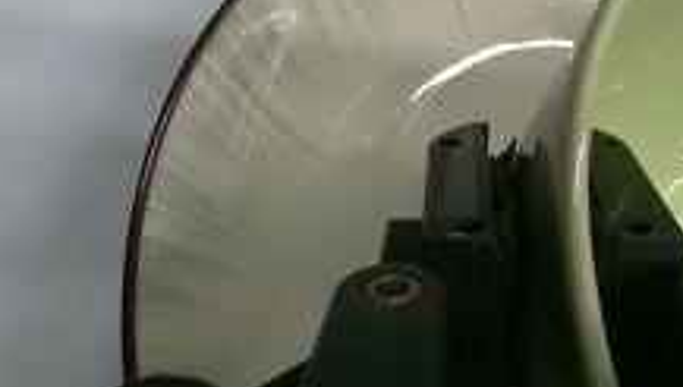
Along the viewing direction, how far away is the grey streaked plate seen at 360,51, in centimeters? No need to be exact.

~13 cm.

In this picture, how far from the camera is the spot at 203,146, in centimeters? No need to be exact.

~11 cm.

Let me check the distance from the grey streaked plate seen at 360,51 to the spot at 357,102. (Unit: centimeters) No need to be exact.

~1 cm.

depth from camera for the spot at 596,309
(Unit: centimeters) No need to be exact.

~7 cm.

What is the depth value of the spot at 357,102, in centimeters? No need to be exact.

~13 cm.

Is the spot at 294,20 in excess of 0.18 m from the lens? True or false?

False.

